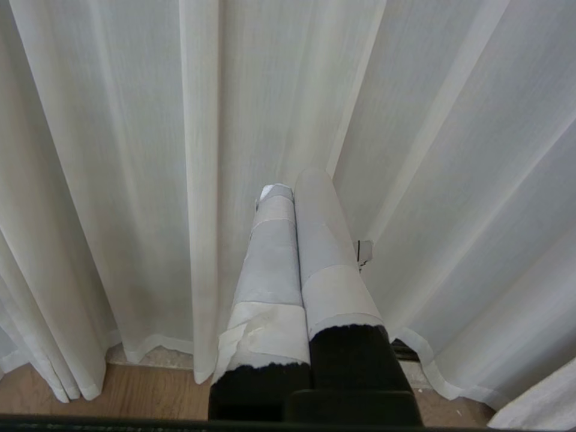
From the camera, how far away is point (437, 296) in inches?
37.49

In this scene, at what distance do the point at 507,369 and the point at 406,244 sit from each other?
0.423 m

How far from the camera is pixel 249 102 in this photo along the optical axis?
0.492 meters

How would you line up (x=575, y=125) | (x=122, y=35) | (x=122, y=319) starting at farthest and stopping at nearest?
(x=122, y=319) → (x=575, y=125) → (x=122, y=35)

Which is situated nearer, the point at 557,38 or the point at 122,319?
the point at 557,38

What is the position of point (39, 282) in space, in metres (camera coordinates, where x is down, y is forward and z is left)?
(0.117, 0.651, 0.439)

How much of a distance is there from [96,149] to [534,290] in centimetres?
82.1

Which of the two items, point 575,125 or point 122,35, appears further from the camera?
point 575,125

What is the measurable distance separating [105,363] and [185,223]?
1.969ft

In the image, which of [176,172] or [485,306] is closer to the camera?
[176,172]

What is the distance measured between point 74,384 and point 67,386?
0.048 ft

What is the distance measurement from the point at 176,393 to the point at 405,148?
2.749 ft

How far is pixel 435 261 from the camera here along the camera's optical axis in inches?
33.85

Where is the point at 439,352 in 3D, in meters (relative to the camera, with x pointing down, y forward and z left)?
(0.361, 1.047, -0.398)

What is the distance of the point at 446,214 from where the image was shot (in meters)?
0.746

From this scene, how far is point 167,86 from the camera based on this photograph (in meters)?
0.459

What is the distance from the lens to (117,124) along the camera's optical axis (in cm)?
50.4

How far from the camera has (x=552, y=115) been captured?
562 millimetres

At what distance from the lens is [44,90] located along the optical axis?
0.470 metres

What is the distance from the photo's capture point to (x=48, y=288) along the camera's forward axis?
67.3 centimetres

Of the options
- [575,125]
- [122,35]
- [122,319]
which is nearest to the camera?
[122,35]

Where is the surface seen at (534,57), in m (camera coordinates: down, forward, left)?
(-0.200, 0.506, -0.309)

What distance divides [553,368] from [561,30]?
28.73 inches
